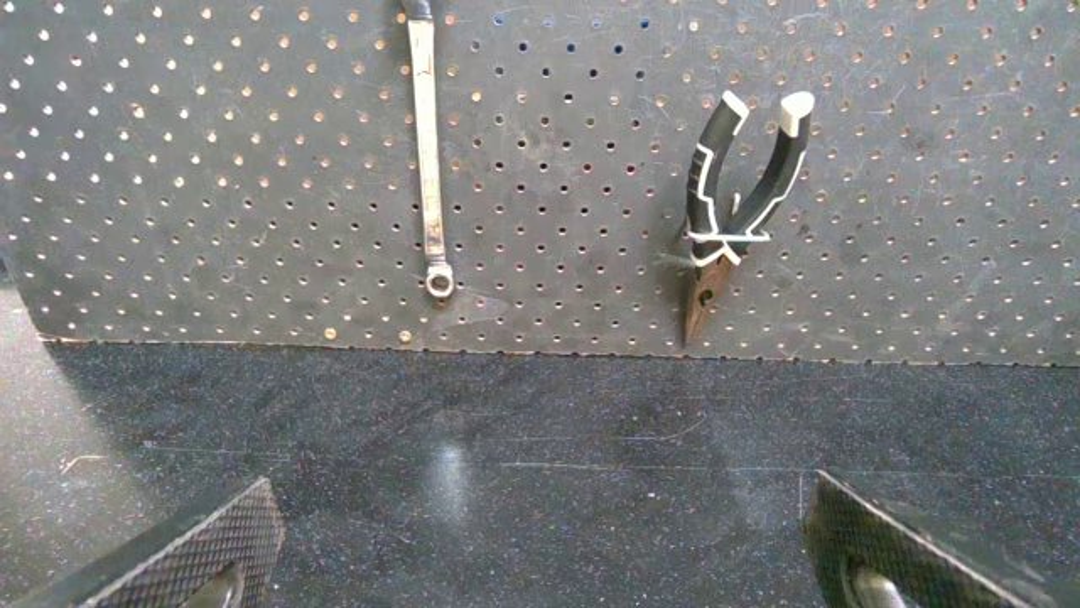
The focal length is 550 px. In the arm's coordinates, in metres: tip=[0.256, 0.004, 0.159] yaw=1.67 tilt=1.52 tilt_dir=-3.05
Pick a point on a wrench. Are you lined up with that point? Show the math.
Wrench: at (429, 137)
Where the gripper would land if lowered straight down: below the image
Offset right in the image ≈ -0.072 m
Offset up in the image ≈ 0.251 m
Image right, in the arm's axes = (cos(yaw), sin(yaw)) = (cos(1.67), sin(1.67)) = (-0.099, 0.995)
Image up, in the arm's axes = (-sin(yaw), cos(yaw)) = (-0.995, -0.099)
Move = offset right × image right + offset up × image up = -0.072 × (-0.099, 0.995) + 0.251 × (-0.995, -0.099) = (-0.243, -0.096) m
Target = tip + move = (0.256, 0.004) + (-0.243, -0.096) = (0.013, -0.092) m
Distance to move = √((-0.243)² + (-0.096)²) = 0.261 m
Lined up (within 0.02 m)? 0.261 ≥ 0.02, so no
